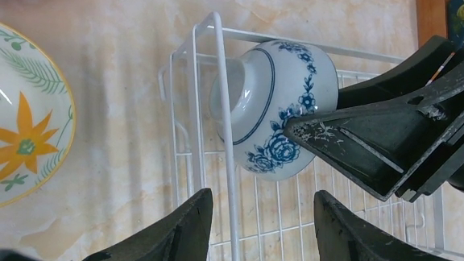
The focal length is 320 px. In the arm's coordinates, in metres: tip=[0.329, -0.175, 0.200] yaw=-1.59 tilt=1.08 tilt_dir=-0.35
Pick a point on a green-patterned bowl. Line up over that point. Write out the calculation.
Green-patterned bowl: pixel (36, 99)
Spot straight below the gripper: (167, 197)
Gap right in the image: about -0.107 m
Gap up in the image: about 0.072 m
Image right, in the arm's axes = (cos(yaw), sin(yaw)) = (cos(-1.59), sin(-1.59)) = (-0.019, -1.000)
Image up, in the arm's axes = (-sin(yaw), cos(yaw)) = (1.000, -0.019)
Move = gap right * image right + gap up * image up = -0.107 * (-0.019, -1.000) + 0.072 * (1.000, -0.019) = (0.074, 0.106) m
Goal = tip + move = (0.329, -0.175) + (0.074, 0.106) = (0.403, -0.069) m
Distance to move = sqrt(0.074^2 + 0.106^2) = 0.129 m
Lined up to begin with (within 0.02 m)? 0.129 >= 0.02, so no
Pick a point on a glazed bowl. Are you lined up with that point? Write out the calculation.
Glazed bowl: pixel (283, 80)
Spot straight below the gripper: (167, 197)
Gap right in the image: about 0.037 m
Gap up in the image: about 0.077 m
Image right, in the arm's axes = (cos(yaw), sin(yaw)) = (cos(-1.59), sin(-1.59)) = (-0.019, -1.000)
Image up, in the arm's axes = (-sin(yaw), cos(yaw)) = (1.000, -0.019)
Move = gap right * image right + gap up * image up = 0.037 * (-0.019, -1.000) + 0.077 * (1.000, -0.019) = (0.076, -0.038) m
Goal = tip + move = (0.329, -0.175) + (0.076, -0.038) = (0.405, -0.213) m
Distance to move = sqrt(0.076^2 + (-0.038)^2) = 0.085 m
Lined up (within 0.02 m)? 0.085 >= 0.02, so no
